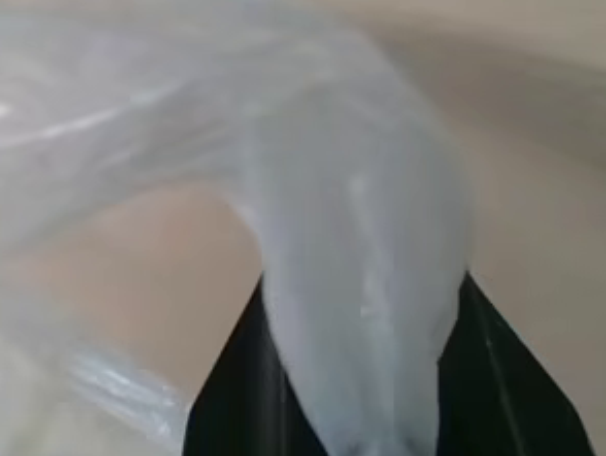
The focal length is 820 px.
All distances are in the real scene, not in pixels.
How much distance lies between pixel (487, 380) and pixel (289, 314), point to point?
0.016 m.
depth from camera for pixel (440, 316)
0.071 m.
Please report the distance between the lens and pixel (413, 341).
0.067 m.
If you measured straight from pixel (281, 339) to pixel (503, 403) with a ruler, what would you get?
0.018 m.
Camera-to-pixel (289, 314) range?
0.067 m.
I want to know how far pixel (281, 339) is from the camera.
0.066 m.
